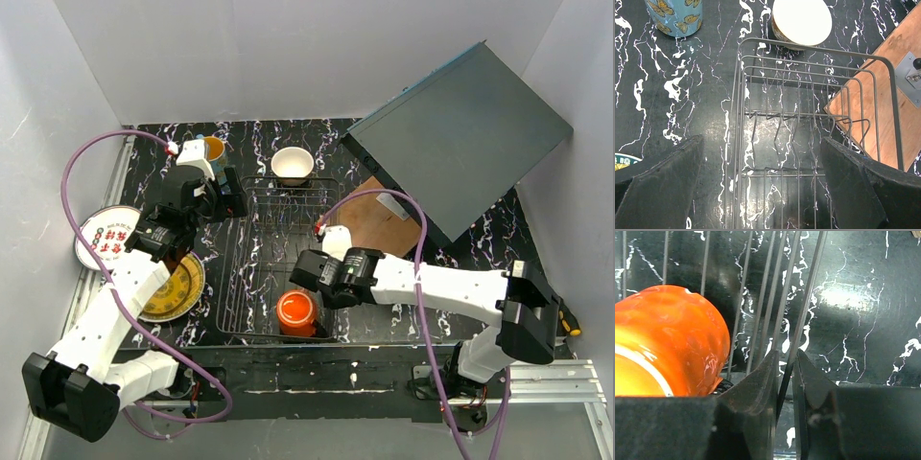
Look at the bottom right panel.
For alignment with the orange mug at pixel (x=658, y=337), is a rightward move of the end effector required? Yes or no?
No
